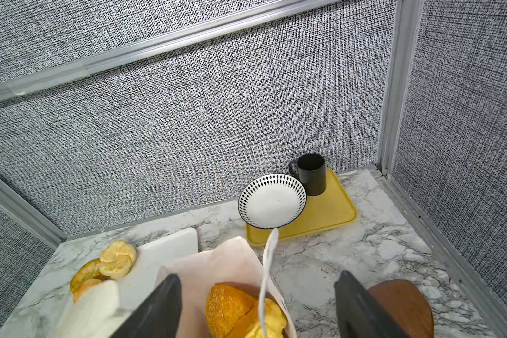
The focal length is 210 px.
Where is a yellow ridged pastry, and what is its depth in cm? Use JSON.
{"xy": [118, 256], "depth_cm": 60.5}
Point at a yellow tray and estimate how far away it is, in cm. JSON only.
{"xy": [331, 210], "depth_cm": 61.5}
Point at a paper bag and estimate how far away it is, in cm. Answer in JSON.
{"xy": [231, 263], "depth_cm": 32.0}
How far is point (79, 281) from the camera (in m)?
0.58
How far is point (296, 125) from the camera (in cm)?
65.0
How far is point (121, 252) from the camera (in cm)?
61.6
